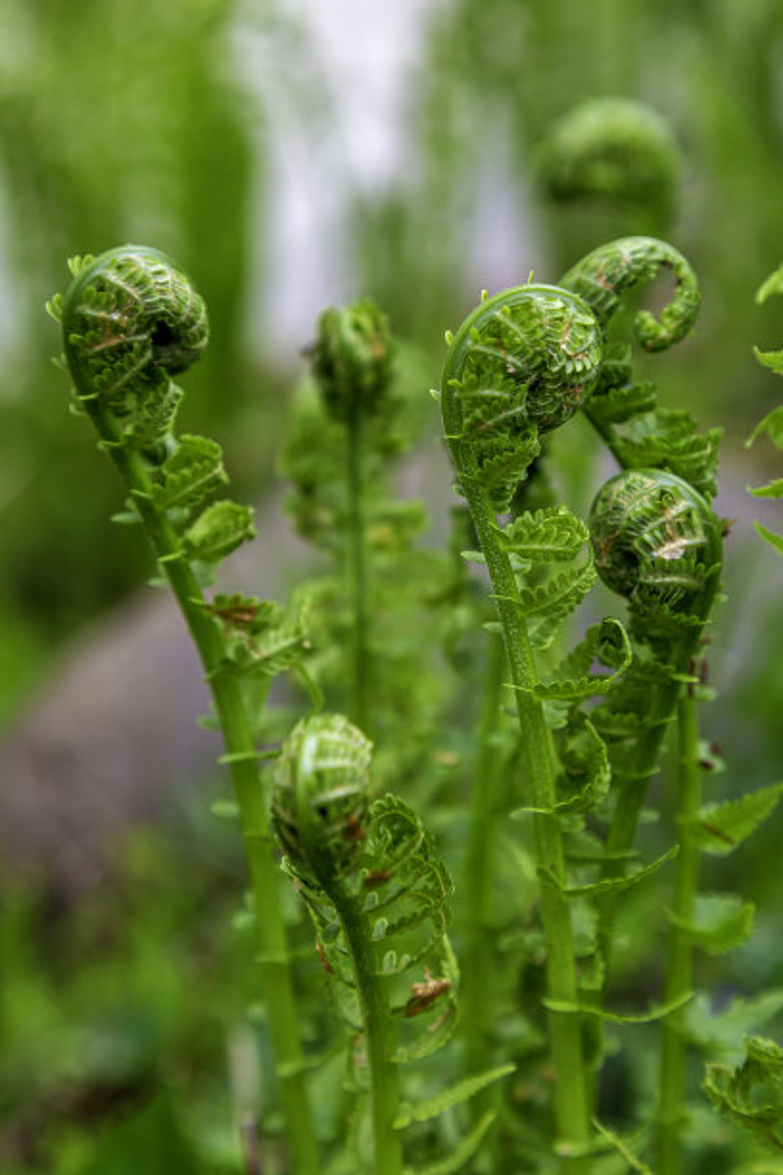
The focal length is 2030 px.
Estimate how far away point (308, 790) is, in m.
0.333
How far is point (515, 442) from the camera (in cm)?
35.7
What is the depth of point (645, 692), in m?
0.402
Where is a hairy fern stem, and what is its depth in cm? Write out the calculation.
Position in the image: (246, 795)
Endpoints: (96, 404), (315, 1170)
Size in the image = √((315 − 96)² + (1170 − 404)²) = 797 px
Actual size ≈ 16.6 cm
Depth = focal length × actual size / size in the image = 2030 × 16.6 / 797 = 42.3 cm
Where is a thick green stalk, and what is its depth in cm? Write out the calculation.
Position in the image: (545, 828)
Endpoints: (465, 448), (586, 1168)
Size in the image = √((586 − 465)² + (1168 − 448)²) = 730 px
Actual size ≈ 14.0 cm
Depth = focal length × actual size / size in the image = 2030 × 14.0 / 730 = 38.9 cm
